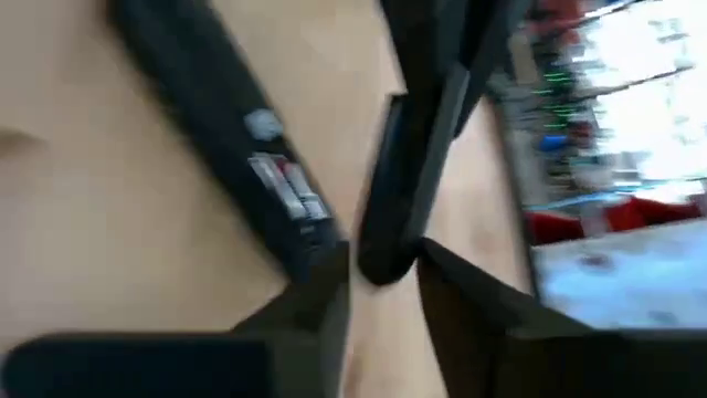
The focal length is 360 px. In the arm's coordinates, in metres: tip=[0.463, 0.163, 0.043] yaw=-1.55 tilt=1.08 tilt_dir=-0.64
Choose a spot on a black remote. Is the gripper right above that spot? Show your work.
Black remote: pixel (210, 122)
Going straight down, the gripper lands at: (261, 284)
Gap right in the image ≈ -0.036 m
Gap up in the image ≈ 0.057 m
Image right, in the arm's axes = (cos(yaw), sin(yaw)) = (cos(-1.55), sin(-1.55)) = (0.021, -1.000)
Image up, in the arm's axes = (-sin(yaw), cos(yaw)) = (1.000, 0.021)
Move = gap right * image right + gap up * image up = -0.036 * (0.021, -1.000) + 0.057 * (1.000, 0.021) = (0.056, 0.037) m
Goal = tip + move = (0.463, 0.163) + (0.056, 0.037) = (0.519, 0.200) m
Length of the move = sqrt(0.056^2 + 0.037^2) = 0.067 m
Lined up (within 0.02 m)? 0.067 >= 0.02, so no
